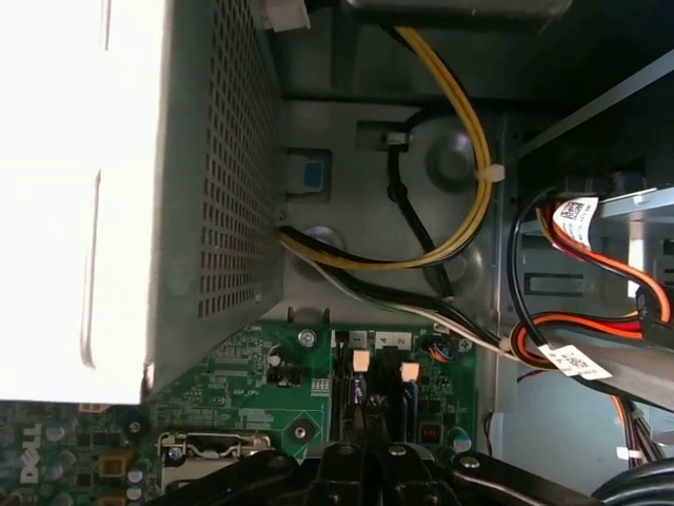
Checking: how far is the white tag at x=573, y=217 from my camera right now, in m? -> approx. 0.140 meters
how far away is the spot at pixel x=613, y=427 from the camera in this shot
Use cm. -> approx. 21.2 centimeters
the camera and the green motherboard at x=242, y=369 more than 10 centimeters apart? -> yes
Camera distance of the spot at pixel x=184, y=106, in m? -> approx. 0.058 meters
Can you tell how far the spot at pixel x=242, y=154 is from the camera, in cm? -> approx. 10.0 centimeters
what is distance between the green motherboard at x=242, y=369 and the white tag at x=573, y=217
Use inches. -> approx. 5.9 inches
